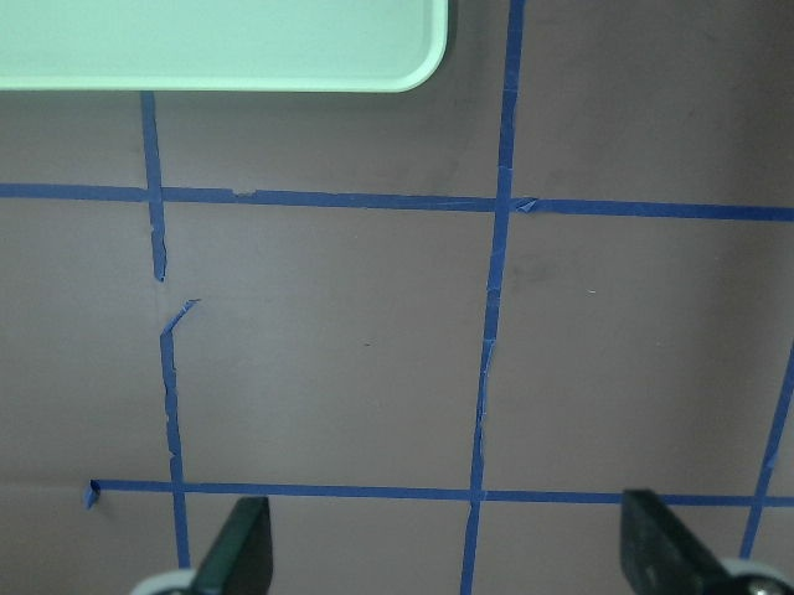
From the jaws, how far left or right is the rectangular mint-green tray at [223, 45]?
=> That's 12.7 centimeters to the left.
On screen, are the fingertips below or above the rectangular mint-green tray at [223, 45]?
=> The fingertips appear below the rectangular mint-green tray at [223, 45] in the camera image.
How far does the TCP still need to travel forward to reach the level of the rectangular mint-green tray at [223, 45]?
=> 22.9 centimeters from the fingertips.
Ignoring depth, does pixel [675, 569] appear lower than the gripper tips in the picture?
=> Yes.
